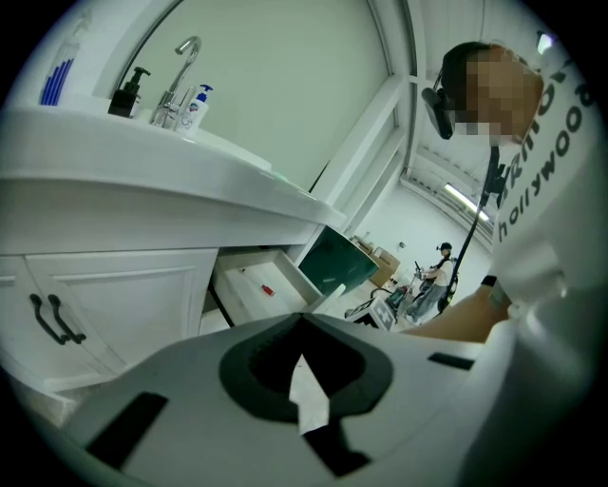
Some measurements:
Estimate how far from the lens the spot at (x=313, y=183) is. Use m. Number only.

1.37

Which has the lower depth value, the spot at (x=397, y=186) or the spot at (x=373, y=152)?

spot at (x=373, y=152)

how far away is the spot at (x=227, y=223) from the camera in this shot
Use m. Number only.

0.20

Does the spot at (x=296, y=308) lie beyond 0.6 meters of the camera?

no

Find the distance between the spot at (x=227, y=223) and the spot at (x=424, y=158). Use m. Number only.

3.34

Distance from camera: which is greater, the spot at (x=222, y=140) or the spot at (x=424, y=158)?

spot at (x=424, y=158)

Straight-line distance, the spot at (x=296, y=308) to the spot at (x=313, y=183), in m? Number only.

1.26

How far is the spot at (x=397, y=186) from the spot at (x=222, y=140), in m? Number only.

4.08

